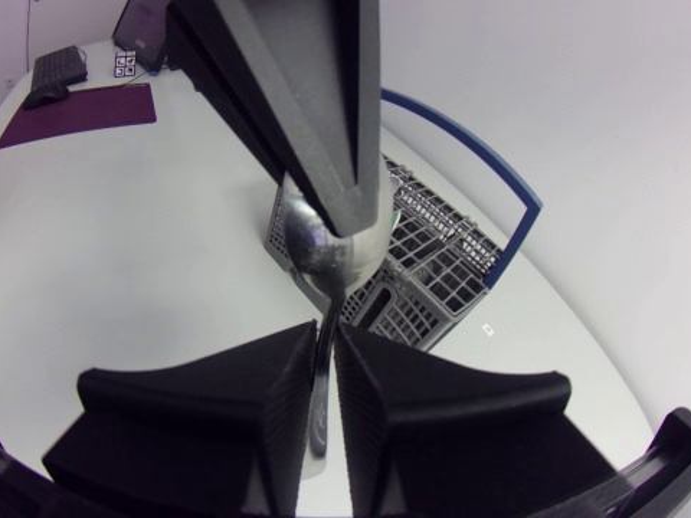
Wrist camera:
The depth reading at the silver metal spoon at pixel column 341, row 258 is 7.1 cm.
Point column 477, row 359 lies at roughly 37.2 cm from the camera.
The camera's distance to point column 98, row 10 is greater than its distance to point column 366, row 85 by 66.6 cm.
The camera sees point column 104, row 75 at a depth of 59.5 cm.
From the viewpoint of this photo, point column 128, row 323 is 25.5 cm away.
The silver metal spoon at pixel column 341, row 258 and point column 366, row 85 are 3.7 cm apart.
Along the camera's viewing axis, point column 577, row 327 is 50.1 cm out.
